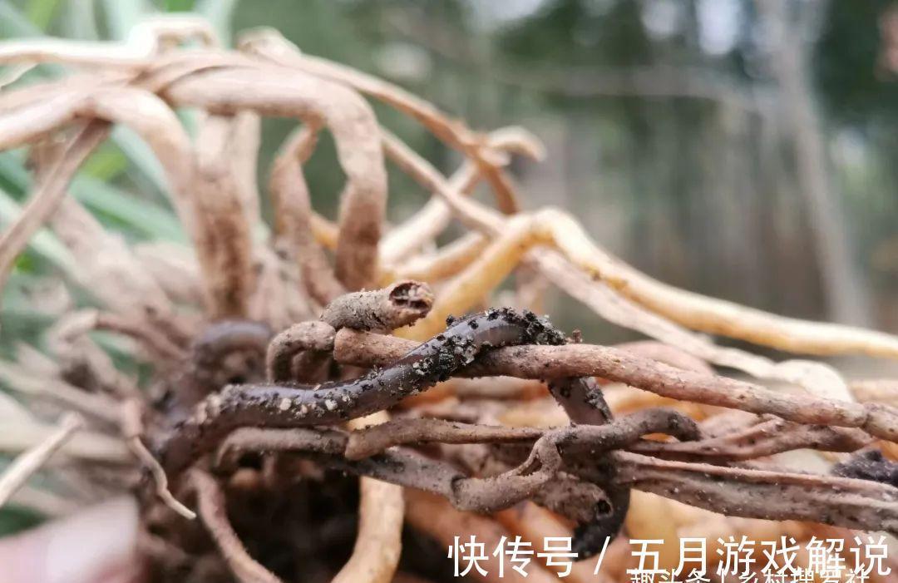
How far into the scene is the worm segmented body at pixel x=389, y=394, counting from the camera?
approximately 12.3 cm
